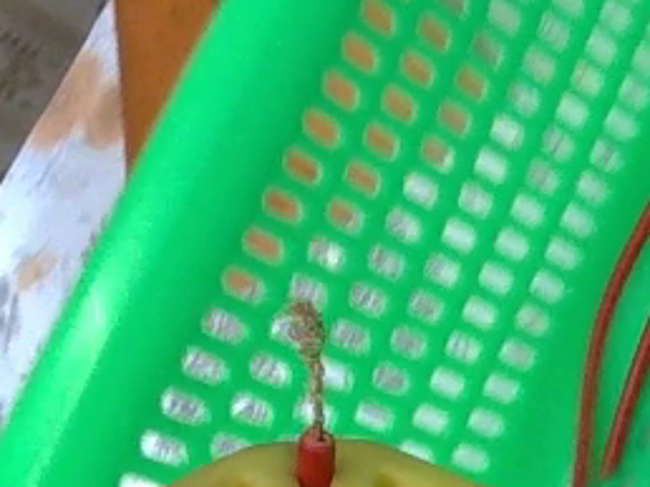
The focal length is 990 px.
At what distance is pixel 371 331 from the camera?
177 millimetres

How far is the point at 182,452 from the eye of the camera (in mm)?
163

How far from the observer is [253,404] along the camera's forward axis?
168mm

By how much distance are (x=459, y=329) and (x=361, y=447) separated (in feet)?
0.33

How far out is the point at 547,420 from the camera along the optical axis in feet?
0.65

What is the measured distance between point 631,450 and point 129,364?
0.10 metres

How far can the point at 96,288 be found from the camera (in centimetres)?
15.6

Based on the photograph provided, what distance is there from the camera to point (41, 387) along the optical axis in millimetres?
157

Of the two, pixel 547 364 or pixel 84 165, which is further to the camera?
pixel 84 165

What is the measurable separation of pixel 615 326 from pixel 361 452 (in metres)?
0.12

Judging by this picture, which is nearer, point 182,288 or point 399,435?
point 182,288

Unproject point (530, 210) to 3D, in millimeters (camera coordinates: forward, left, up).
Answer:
(191, -39, 7)

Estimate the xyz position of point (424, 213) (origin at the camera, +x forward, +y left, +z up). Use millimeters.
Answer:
(178, -18, 6)

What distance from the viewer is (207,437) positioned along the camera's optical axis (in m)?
0.16

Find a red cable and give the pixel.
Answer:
[311,470]

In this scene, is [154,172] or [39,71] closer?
[154,172]

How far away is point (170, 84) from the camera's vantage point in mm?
319

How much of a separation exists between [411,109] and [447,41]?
0.01 metres
